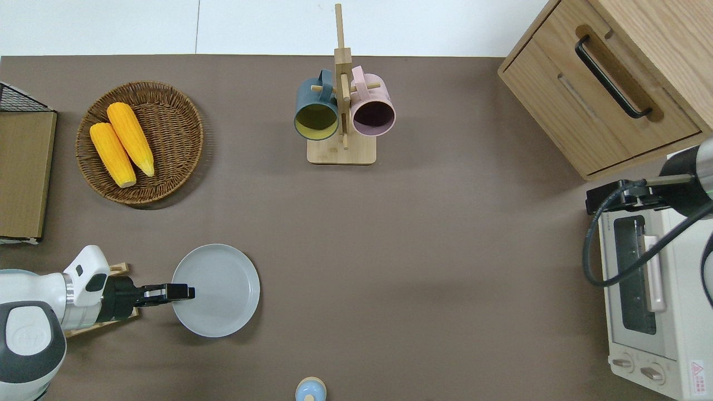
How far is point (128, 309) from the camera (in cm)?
63.8
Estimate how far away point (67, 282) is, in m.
0.573
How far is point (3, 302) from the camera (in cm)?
50.3
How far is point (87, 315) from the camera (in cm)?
58.3
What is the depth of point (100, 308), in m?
0.624
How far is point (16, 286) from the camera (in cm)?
52.4
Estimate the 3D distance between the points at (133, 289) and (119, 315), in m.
0.043
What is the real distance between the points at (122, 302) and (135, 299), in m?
0.020
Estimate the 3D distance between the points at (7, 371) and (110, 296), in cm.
16.9
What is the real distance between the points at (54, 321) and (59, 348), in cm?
4.0
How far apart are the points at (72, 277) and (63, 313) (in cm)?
5.5
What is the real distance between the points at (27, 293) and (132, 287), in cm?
14.2
